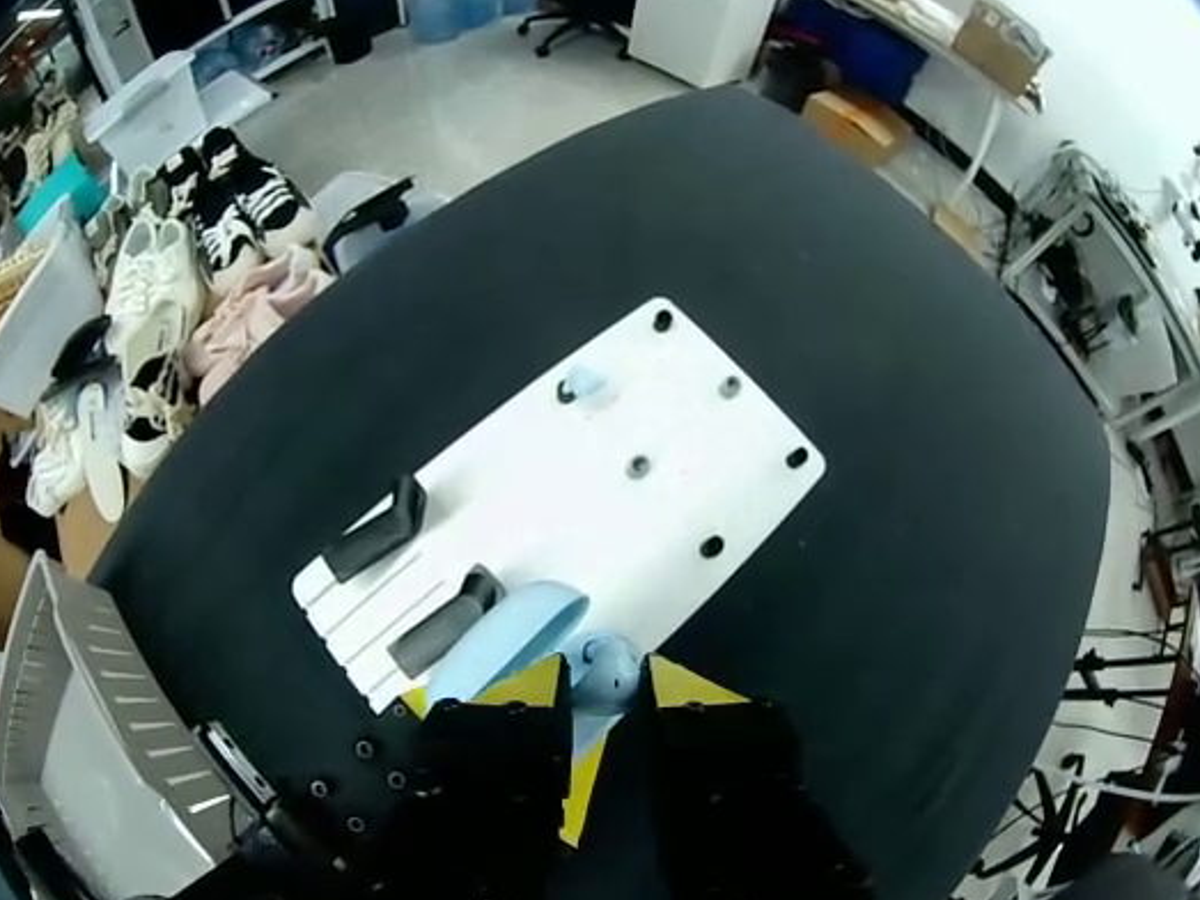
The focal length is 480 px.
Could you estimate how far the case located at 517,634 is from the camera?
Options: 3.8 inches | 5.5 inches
3.8 inches
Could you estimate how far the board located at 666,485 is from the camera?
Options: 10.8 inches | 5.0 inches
10.8 inches
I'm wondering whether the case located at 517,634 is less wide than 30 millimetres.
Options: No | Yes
Yes
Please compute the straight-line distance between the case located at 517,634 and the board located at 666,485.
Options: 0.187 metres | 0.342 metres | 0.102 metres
0.187 metres
